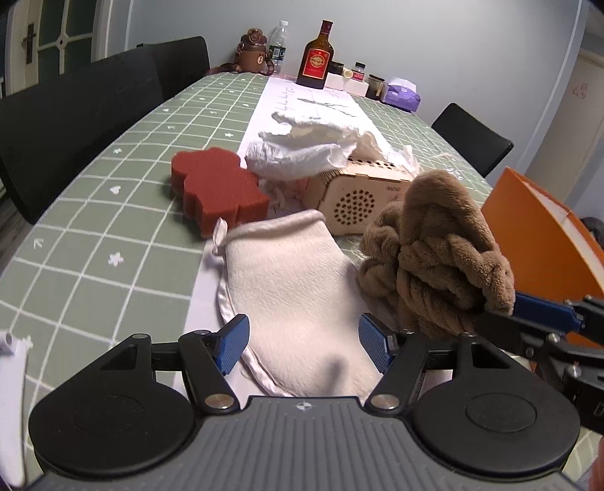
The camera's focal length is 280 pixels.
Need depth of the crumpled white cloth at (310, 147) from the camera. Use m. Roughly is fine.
Around 0.24 m.
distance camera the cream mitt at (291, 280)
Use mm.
Close to 208 mm.
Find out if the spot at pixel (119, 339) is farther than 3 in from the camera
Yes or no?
Yes
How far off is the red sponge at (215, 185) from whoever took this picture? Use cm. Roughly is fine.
Its depth is about 25 cm.
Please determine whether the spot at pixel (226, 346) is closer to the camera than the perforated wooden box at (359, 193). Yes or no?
Yes
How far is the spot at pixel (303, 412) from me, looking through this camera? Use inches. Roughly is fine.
The spot at pixel (303, 412) sits about 2 in away.
